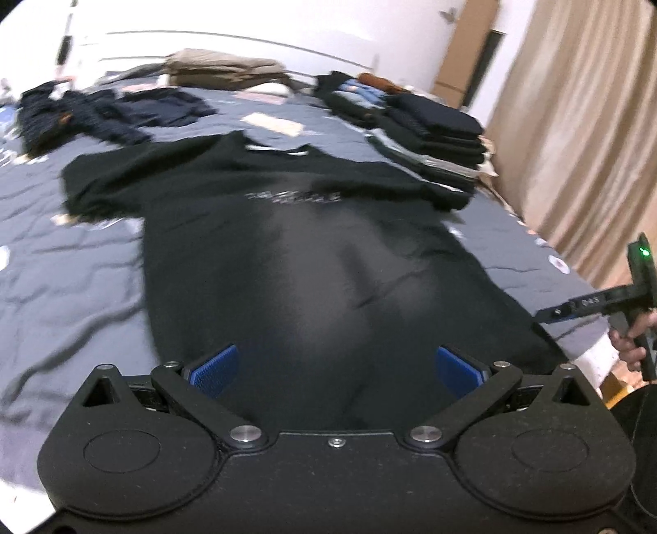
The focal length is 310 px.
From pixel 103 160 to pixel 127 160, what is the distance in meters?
0.043

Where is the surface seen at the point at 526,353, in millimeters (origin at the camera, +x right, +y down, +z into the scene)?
(240, 104, 327)

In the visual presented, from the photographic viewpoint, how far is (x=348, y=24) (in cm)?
148.7

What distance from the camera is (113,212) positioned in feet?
0.989

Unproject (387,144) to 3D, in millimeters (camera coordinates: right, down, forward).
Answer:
(163, -411, 931)

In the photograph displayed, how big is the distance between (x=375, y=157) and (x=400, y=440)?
900mm

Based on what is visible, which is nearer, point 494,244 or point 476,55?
point 494,244

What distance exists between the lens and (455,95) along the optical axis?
1.757 metres

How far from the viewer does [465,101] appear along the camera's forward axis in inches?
69.61

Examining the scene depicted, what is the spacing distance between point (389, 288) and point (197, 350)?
0.216m

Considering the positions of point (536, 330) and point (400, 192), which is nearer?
point (536, 330)

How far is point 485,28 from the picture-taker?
1416 millimetres

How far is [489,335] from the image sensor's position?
332 millimetres

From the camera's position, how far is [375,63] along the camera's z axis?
171.6cm

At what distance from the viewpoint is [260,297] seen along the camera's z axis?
0.271 meters

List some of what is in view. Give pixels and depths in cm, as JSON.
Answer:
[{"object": "black T-shirt", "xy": [288, 247], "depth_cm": 34.9}]

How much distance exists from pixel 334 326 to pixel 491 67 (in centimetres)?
216.8

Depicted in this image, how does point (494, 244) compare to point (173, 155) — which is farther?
point (494, 244)
